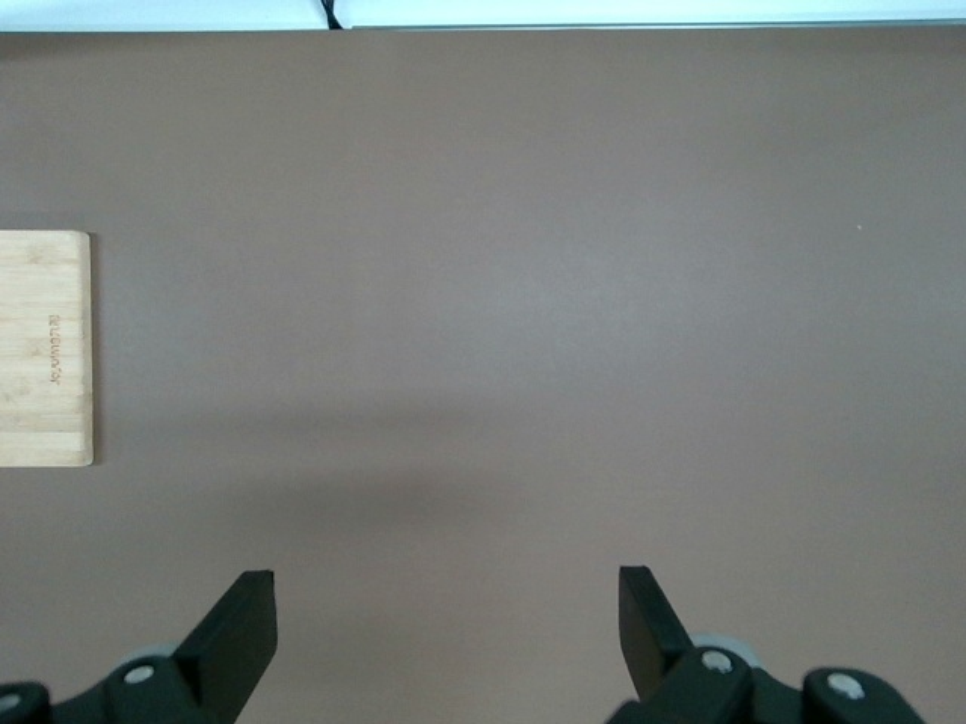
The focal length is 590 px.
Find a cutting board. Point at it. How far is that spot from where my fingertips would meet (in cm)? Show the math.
Where the fingertips would meet: pixel (448, 577), depth ≈ 16.4 cm
Cutting board: pixel (46, 264), depth ≈ 57.7 cm
Ahead = object depth − fingertip depth = 57.7 − 16.4 = 41.3 cm
Right of the fingertips ≈ -42.9 cm
Down from the fingertips ≈ -15.9 cm
Straight-line distance = √(ahead² + right² + down²) = √(41.3² + (-42.9)² + (-15.9)²) = 61.6 cm
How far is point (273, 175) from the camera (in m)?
0.59
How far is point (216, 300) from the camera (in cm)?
59.6
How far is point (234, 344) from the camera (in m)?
0.60
